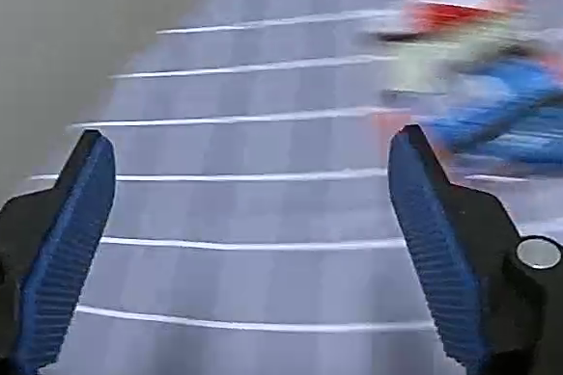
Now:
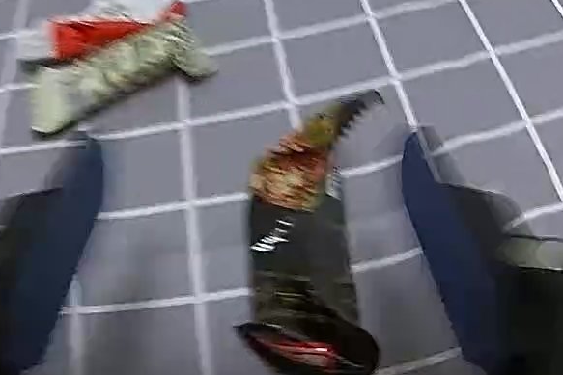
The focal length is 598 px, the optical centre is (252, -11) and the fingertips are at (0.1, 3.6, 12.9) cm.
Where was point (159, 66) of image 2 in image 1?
[502, 48]
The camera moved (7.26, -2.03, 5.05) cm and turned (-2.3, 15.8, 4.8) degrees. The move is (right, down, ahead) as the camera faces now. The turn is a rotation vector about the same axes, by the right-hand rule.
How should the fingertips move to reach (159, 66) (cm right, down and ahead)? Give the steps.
Match in image 1: (502, 48)
Lens distortion: too large to triangulate
Depth ≈ 22.0 cm
Right of the camera = (x - centre x) × depth / focal length = (159 - 252) × 22.0 / 598 = -3.4 cm
Down from the camera = (y - centre y) × depth / focal length = (66 - (-11)) × 22.0 / 598 = 2.8 cm
Offset = (right, down, depth) - fingertips = (-3.4, 2.8, 22.0) - (0.1, 3.6, 12.9) = (-3.5, -0.8, 9.1) cm
Would the fingertips close on that exact spot? no
